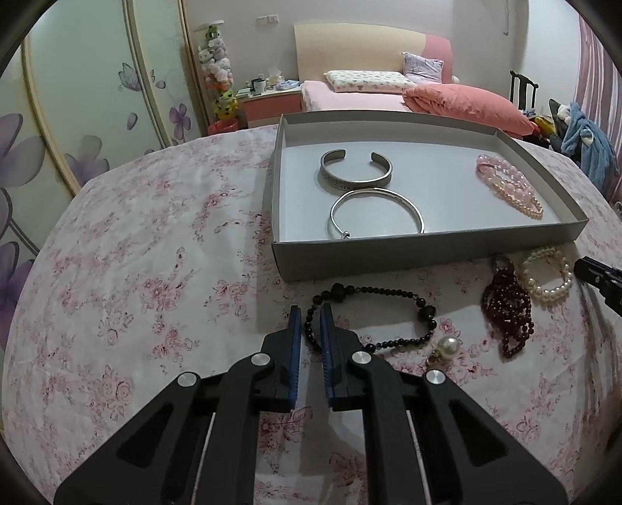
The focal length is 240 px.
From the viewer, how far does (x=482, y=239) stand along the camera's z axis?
124 millimetres

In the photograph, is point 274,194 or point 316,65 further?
point 316,65

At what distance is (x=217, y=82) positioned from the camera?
57.96 inches

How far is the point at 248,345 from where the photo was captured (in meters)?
0.122

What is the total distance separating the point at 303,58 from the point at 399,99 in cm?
89.4

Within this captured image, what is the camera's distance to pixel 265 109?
5.284 ft

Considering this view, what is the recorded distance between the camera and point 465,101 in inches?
33.07

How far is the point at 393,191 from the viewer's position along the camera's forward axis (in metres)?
0.197

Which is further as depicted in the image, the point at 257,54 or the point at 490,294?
the point at 257,54

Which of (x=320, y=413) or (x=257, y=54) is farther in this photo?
(x=257, y=54)

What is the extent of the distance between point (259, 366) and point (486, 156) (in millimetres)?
324

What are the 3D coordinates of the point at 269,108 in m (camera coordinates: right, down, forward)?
(-0.321, -1.123, 1.611)

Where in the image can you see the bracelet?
(426, 314)

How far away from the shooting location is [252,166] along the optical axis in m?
0.239

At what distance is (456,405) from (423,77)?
2.343 metres

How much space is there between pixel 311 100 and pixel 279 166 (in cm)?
149.1

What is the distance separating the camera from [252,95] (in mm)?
1531

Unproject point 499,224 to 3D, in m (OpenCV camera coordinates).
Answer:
(0.170, -0.025, 0.165)
